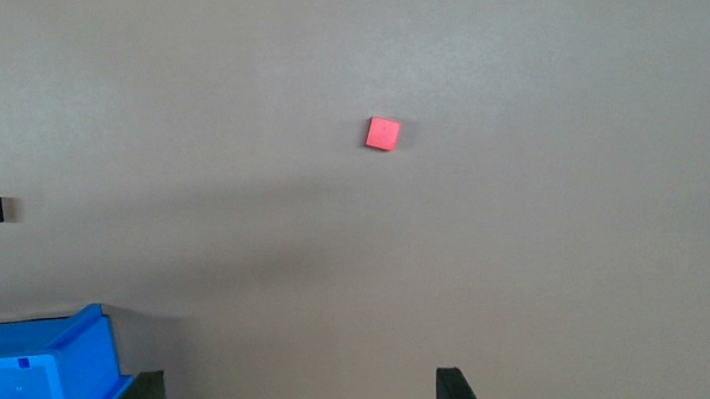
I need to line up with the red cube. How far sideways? right 0.080 m
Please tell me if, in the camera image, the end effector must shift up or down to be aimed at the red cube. up
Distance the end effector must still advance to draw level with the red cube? 0.410 m
